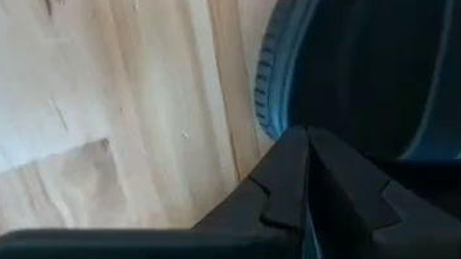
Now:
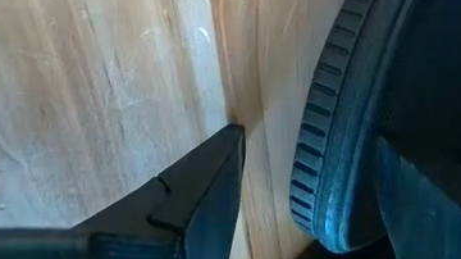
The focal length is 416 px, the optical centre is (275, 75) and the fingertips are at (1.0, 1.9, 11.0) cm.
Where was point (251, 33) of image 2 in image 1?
out of view
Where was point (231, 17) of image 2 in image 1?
out of view
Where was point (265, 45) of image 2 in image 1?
out of view
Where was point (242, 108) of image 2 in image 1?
[224, 34]
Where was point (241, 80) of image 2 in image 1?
[223, 15]
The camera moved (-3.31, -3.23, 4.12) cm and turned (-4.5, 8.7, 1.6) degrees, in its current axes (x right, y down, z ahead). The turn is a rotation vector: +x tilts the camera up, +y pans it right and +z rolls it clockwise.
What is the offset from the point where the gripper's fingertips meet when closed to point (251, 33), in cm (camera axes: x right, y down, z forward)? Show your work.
Match in image 1: out of view, so can't triangulate
Depth by eye ≈ 9.8 cm
Right of the camera = (x - centre x) × depth / focal length = (251 - 275) × 9.8 / 416 = -0.6 cm
Down from the camera = (y - centre y) × depth / focal length = (33 - 75) × 9.8 / 416 = -1.0 cm
From the fingertips = (right, down, depth) - fingertips = (-0.6, -1.0, 9.8) - (1.0, 1.9, 11.0) = (-1.6, -2.9, -1.2) cm
Between the fingers? no
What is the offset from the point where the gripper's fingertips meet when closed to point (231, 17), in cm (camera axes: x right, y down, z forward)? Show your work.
Match in image 1: out of view, so can't triangulate
Depth by eye ≈ 9.3 cm
Right of the camera = (x - centre x) × depth / focal length = (231 - 275) × 9.3 / 416 = -1.0 cm
Down from the camera = (y - centre y) × depth / focal length = (17 - 75) × 9.3 / 416 = -1.3 cm
From the fingertips = (right, down, depth) - fingertips = (-1.0, -1.3, 9.3) - (1.0, 1.9, 11.0) = (-2.0, -3.2, -1.7) cm
Between the fingers? no
